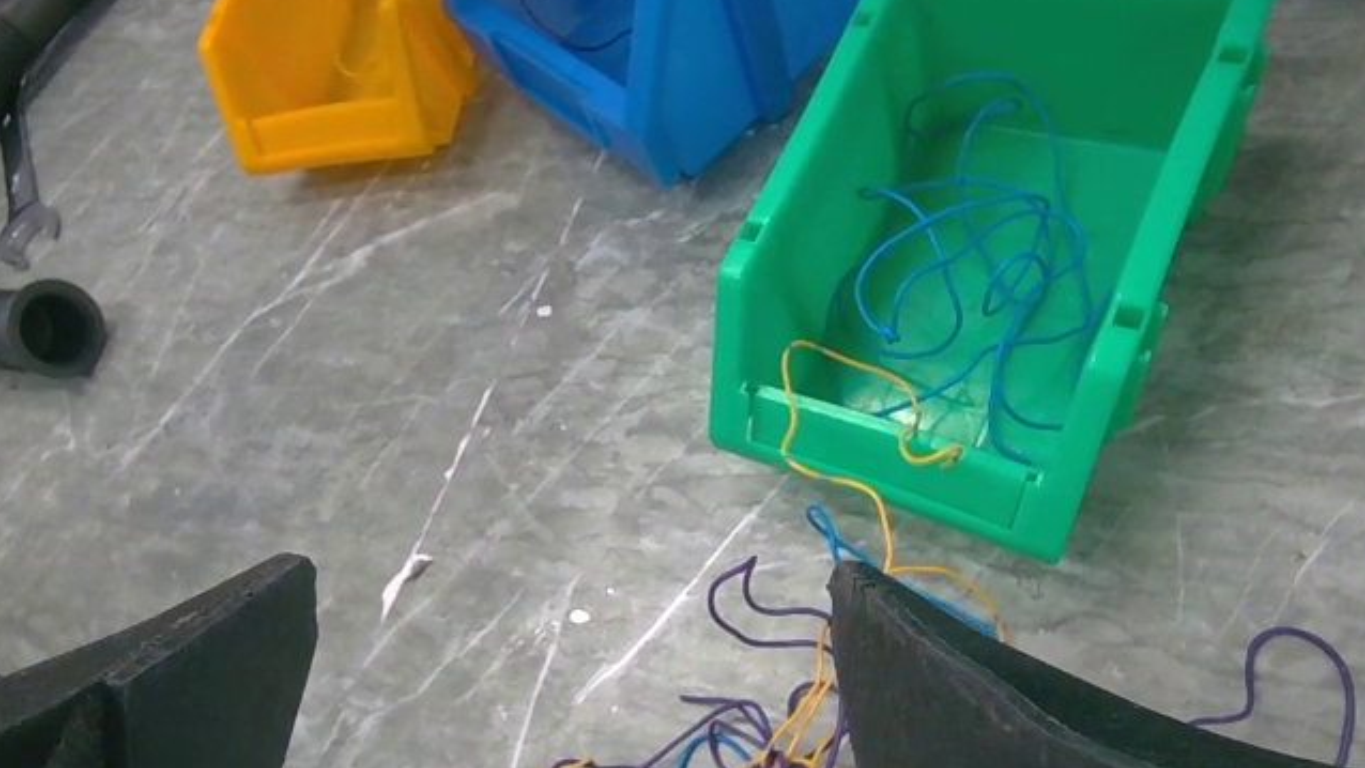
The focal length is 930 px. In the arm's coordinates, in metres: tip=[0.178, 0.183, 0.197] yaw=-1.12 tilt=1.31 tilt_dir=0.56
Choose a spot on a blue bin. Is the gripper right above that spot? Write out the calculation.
Blue bin: at (657, 41)
Where the gripper would land: (804, 732)
Offset right in the picture ≈ -0.014 m
Offset up in the picture ≈ 0.231 m
Picture right, in the arm's axes = (cos(yaw), sin(yaw)) = (cos(-1.12), sin(-1.12)) = (0.436, -0.900)
Picture up, in the arm's axes = (-sin(yaw), cos(yaw)) = (0.900, 0.436)
Move = offset right · picture right + offset up · picture up = -0.014 · (0.436, -0.900) + 0.231 · (0.900, 0.436) = (0.202, 0.113) m
Goal = tip + move = (0.178, 0.183) + (0.202, 0.113) = (0.380, 0.296) m
Length of the move = √(0.202² + 0.113²) = 0.231 m
Lined up (within 0.02 m)? 0.231 ≥ 0.02, so no
